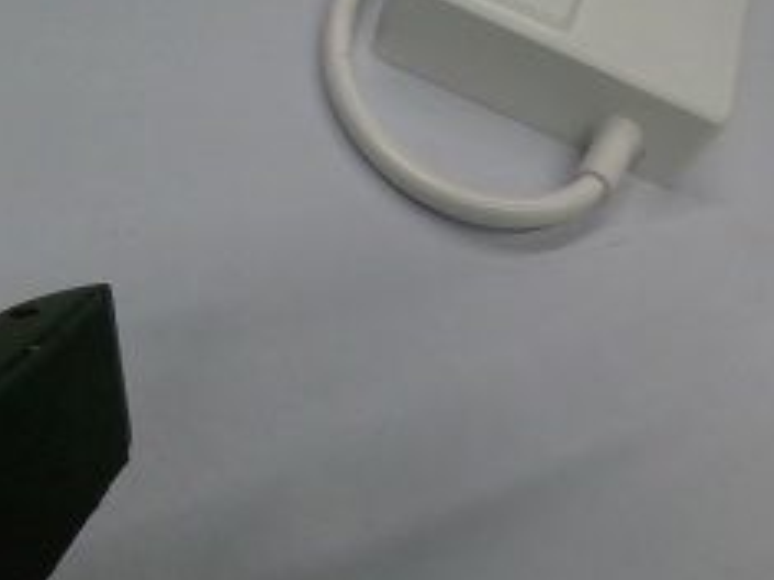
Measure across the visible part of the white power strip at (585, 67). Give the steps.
Actual span ≈ 10.0 cm
Edges: (327, 67), (736, 67)
Apparent span = 736 - 327 = 409 px
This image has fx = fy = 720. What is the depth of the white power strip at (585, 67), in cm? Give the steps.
Depth = focal length × actual span / apparent span = 720 × 10.0 / 409 = 17.6 cm
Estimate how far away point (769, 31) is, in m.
0.229
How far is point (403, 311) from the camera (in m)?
0.147
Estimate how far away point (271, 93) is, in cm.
16.7
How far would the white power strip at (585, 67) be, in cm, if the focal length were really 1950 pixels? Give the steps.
Depth = focal length × actual span / apparent span = 1950 × 10.0 / 409 = 47.7 cm
